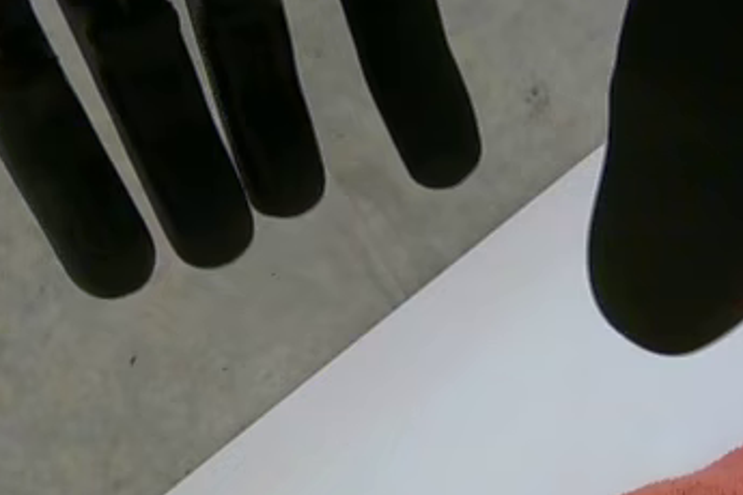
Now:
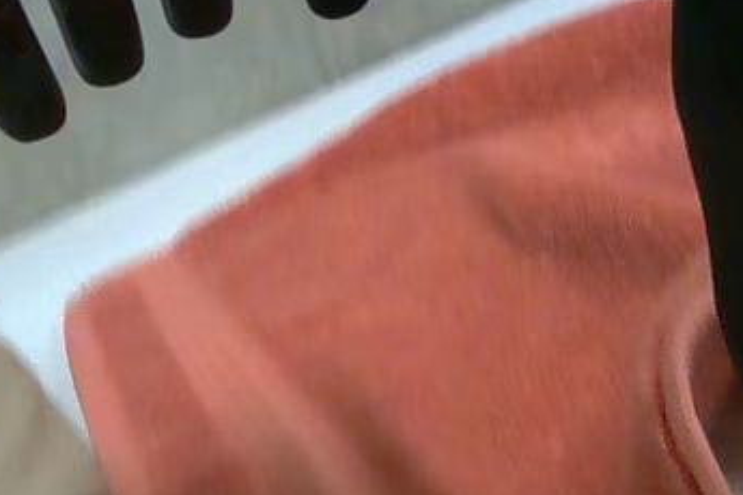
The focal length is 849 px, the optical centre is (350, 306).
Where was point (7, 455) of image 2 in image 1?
out of view
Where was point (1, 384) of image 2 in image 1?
out of view
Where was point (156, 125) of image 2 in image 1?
[235, 387]
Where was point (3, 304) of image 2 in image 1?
out of view
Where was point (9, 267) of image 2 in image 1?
out of view
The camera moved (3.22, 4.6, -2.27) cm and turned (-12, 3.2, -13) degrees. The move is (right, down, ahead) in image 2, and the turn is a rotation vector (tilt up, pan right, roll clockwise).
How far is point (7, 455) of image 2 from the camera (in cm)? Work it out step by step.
Same point in image 1: out of view, so can't triangulate
Depth by eye ≈ 27.8 cm
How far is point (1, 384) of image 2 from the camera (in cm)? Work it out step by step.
Same point in image 1: out of view, so can't triangulate
Depth by eye ≈ 32.4 cm
